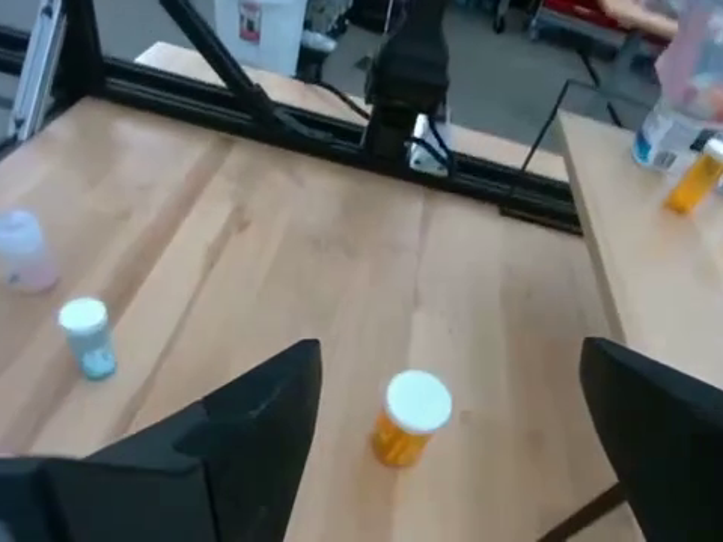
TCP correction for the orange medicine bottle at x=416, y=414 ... left: 0.1 in, down: 5.5 in
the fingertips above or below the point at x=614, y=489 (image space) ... above
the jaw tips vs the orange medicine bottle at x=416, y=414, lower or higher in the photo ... higher
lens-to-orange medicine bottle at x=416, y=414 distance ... 12.3 in
